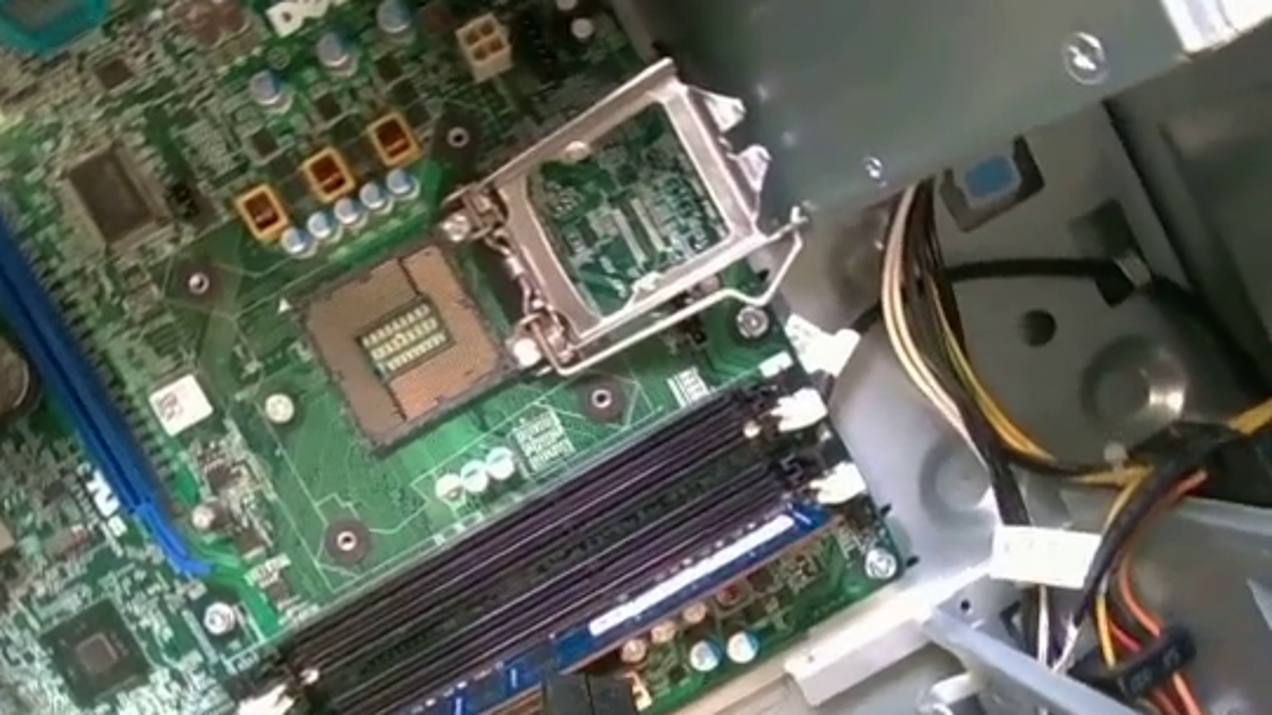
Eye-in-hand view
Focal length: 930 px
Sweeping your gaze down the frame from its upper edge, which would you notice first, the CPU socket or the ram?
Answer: The CPU socket.
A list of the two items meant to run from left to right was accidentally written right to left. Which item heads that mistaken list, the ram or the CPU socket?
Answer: The ram.
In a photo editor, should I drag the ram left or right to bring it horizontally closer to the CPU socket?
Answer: Left.
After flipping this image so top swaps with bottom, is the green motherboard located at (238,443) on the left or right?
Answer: Left.
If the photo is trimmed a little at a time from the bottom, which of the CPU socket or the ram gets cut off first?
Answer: The ram.
